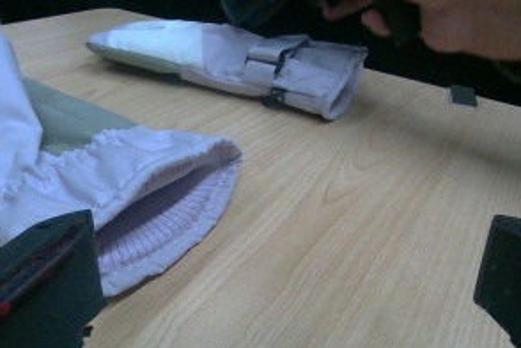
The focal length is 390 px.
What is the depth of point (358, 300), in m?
0.163
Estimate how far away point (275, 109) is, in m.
0.312
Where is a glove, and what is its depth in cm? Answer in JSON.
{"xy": [300, 71], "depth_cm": 29.5}
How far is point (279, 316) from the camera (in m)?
0.154
